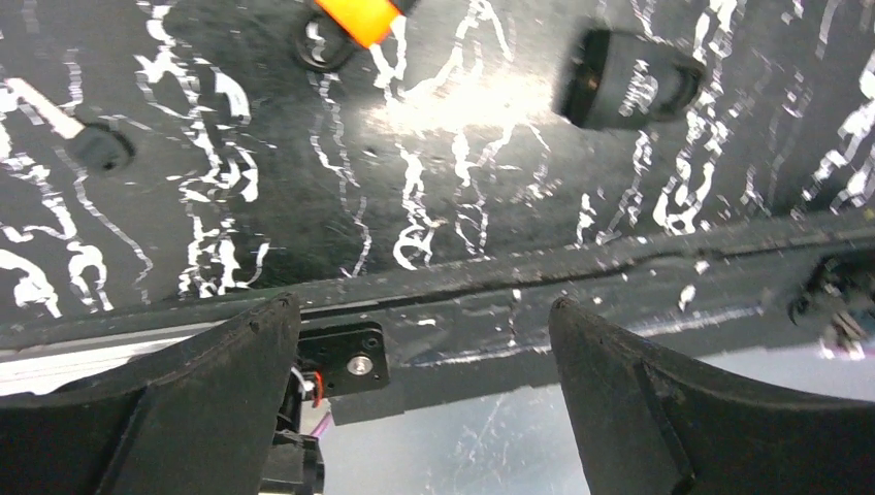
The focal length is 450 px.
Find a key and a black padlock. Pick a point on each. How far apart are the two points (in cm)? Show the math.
Key: at (98, 146), depth ≈ 25.6 cm
Black padlock: at (633, 81), depth ≈ 26.1 cm
Gap in the image plane ≈ 31.5 cm
Depth gap = 26.1 - 25.6 = 0.5 cm
Total distance = √(gap in the image plane² + depth gap²) = √(31.5² + 0.5²) = 31.5 cm
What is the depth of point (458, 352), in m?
0.393
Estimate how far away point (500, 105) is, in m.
0.284
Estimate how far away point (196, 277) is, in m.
0.311
